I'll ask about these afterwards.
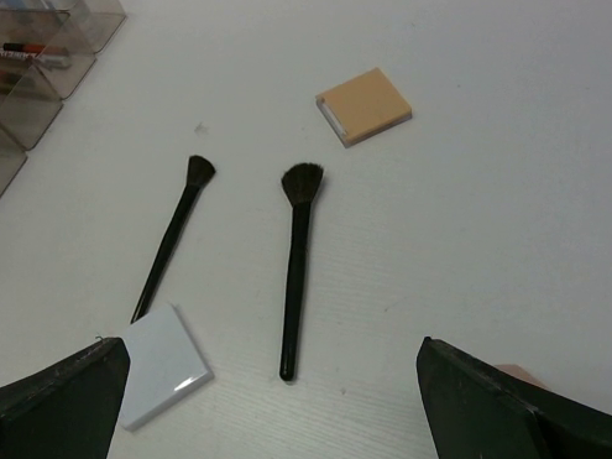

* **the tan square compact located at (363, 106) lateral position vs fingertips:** 3.3 in right
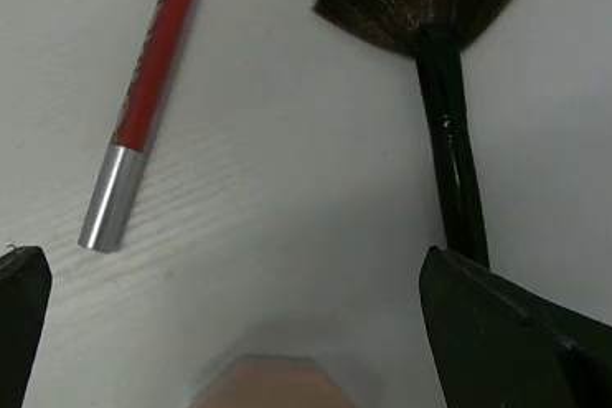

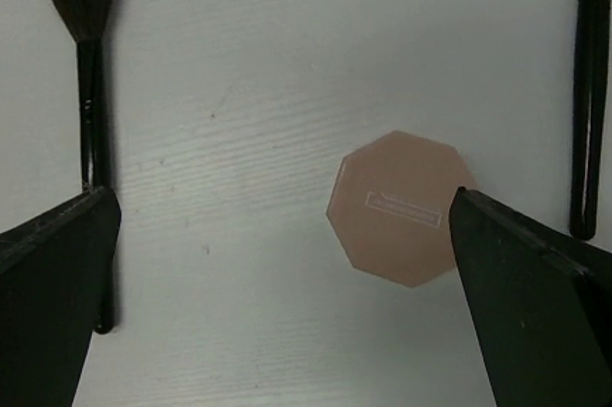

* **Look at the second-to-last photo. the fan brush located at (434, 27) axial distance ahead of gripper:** 4.6 in
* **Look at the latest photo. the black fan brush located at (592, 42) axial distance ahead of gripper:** 4.5 in
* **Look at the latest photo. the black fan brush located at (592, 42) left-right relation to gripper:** right
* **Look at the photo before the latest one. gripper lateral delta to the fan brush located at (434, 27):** 2.9 in right
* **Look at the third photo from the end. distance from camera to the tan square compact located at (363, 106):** 17.5 in
